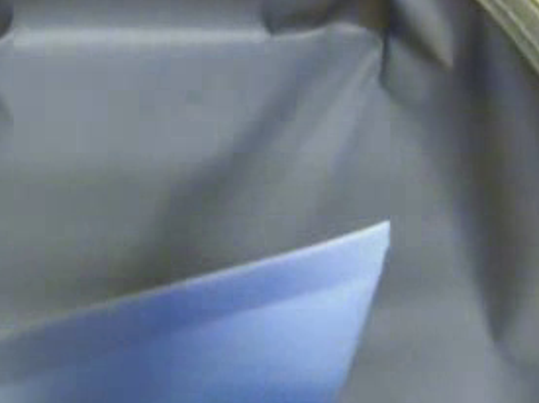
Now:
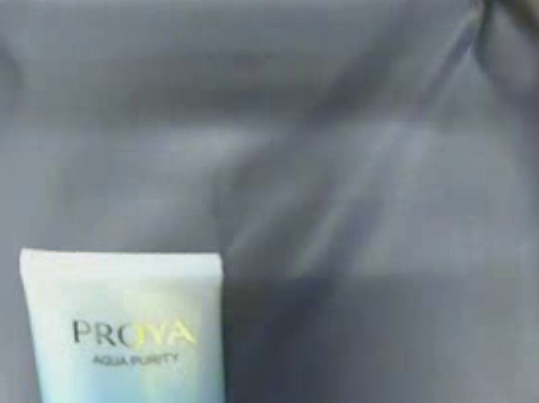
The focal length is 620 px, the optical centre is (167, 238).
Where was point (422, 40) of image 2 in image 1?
[334, 73]
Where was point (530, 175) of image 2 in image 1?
[436, 166]
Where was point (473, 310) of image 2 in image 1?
[408, 274]
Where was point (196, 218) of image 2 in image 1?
[159, 230]
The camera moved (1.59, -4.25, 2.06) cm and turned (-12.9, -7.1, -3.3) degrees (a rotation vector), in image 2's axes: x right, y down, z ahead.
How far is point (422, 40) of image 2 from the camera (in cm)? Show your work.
Same point in image 1: (334, 73)
Lens distortion: too large to triangulate
Depth ≈ 16.5 cm
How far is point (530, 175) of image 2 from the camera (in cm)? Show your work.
Same point in image 1: (436, 166)
Lens distortion: too large to triangulate
Depth ≈ 14.9 cm
